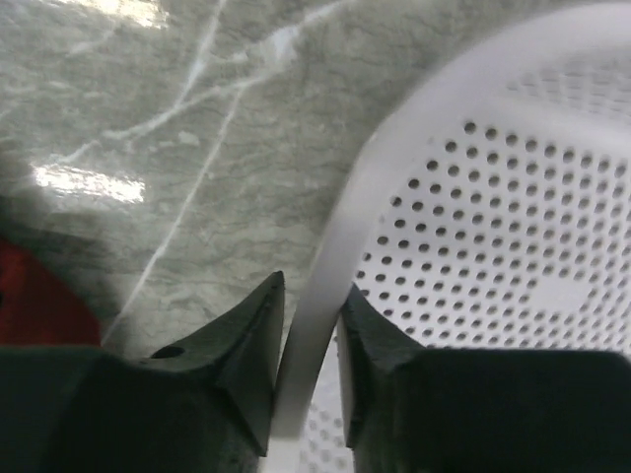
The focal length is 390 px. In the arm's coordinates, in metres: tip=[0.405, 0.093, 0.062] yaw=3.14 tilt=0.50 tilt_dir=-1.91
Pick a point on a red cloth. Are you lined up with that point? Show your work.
Red cloth: at (40, 312)
Where the gripper would land: (309, 282)
Gap right in the image ≈ -0.106 m
Gap up in the image ≈ -0.011 m
Image right, in the arm's axes = (cos(yaw), sin(yaw)) = (cos(3.14), sin(3.14)) = (-1.000, 0.002)
Image up, in the arm's axes = (-sin(yaw), cos(yaw)) = (-0.002, -1.000)
Move = gap right · image right + gap up · image up = -0.106 · (-1.000, 0.002) + (-0.011) · (-0.002, -1.000) = (0.106, 0.011) m
Goal = tip + move = (0.405, 0.093) + (0.106, 0.011) = (0.511, 0.104) m
Distance to move = √(0.106² + 0.011²) = 0.107 m
Lined up (within 0.02 m)? 0.107 ≥ 0.02, so no
